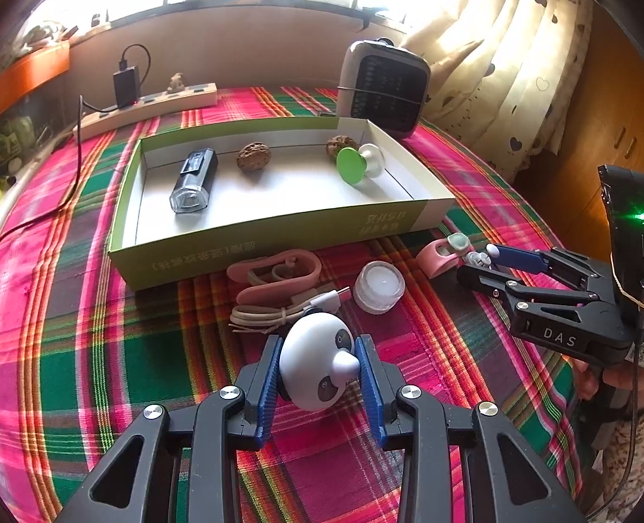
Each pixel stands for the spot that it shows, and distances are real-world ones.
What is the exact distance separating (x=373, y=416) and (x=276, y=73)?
629mm

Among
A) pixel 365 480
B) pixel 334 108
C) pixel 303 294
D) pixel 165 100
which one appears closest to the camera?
pixel 365 480

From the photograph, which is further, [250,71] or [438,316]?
[250,71]

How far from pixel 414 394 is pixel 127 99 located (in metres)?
0.494

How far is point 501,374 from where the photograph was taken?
0.442ft

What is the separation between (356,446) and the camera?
10.0 cm

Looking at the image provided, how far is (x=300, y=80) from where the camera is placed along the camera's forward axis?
497 millimetres

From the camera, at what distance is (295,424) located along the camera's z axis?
4.06 inches

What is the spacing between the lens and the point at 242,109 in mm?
334

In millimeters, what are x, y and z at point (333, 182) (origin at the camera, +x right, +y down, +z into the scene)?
(10, -70, 225)

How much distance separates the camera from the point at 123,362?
101 mm

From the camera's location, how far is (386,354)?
134 mm

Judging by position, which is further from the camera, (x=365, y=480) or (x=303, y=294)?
(x=303, y=294)

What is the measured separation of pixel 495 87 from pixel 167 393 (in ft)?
2.983

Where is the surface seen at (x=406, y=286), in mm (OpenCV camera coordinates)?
(57, 17, 167)

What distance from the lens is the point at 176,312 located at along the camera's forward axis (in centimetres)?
12.6

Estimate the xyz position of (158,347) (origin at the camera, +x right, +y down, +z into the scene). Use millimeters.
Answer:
(-86, 44, 112)

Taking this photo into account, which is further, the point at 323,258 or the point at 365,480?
the point at 323,258

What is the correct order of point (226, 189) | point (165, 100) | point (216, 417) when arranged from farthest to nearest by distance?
point (165, 100) > point (226, 189) > point (216, 417)

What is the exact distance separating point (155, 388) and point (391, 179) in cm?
25.9

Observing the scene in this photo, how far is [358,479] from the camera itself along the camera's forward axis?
8.9 centimetres

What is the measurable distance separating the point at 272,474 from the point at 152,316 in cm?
10.3

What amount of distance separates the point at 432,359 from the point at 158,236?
193 mm
